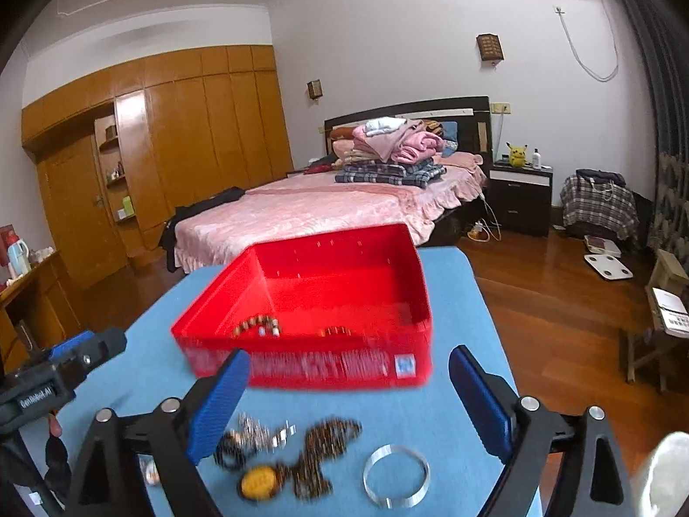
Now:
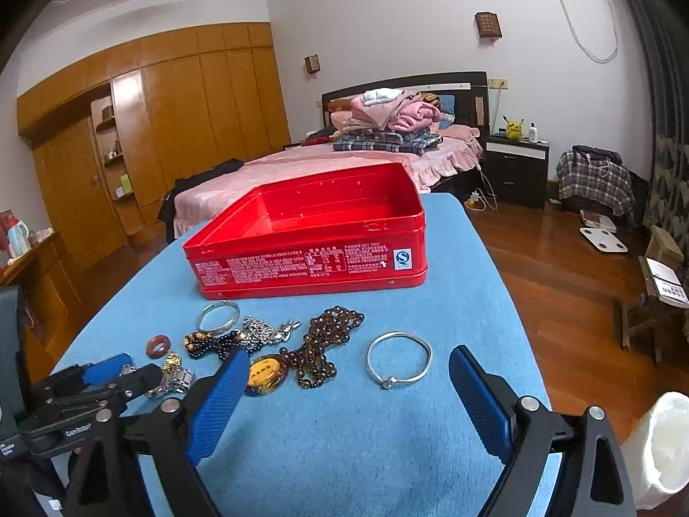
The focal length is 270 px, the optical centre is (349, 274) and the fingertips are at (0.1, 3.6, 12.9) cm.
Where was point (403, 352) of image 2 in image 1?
[400, 469]
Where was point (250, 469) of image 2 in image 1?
out of view
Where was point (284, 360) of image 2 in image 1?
[280, 473]
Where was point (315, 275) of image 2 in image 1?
[311, 378]
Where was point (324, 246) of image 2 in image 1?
[320, 351]
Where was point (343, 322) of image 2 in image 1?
[339, 433]
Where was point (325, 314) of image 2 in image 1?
[321, 424]
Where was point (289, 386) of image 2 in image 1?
[286, 497]
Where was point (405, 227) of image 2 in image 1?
[408, 338]
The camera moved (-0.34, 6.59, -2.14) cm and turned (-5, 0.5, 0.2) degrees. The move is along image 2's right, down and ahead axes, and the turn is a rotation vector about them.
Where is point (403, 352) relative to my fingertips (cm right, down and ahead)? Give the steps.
In image 1: (400, 469)
Lens distortion: too large to triangulate
Depth by eye ≈ 18.0 cm
Right of the camera ≈ 3.8 cm
Down from the camera ≈ 5.4 cm
From the fingertips = (right, down, depth) - fingertips = (3.8, 5.4, 18.0) - (0.1, 3.6, 12.9) = (3.7, 1.8, 5.1) cm
Between the fingers? no
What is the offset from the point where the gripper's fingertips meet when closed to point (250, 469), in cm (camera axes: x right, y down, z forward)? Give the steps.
In image 1: out of view, so can't triangulate
Depth by eye ≈ 11.8 cm
Right of the camera ≈ -5.7 cm
Down from the camera ≈ 11.4 cm
From the fingertips = (right, down, depth) - fingertips = (-5.7, 11.4, 11.8) - (0.1, 3.6, 12.9) = (-5.8, 7.8, -1.1) cm
Between the fingers? no
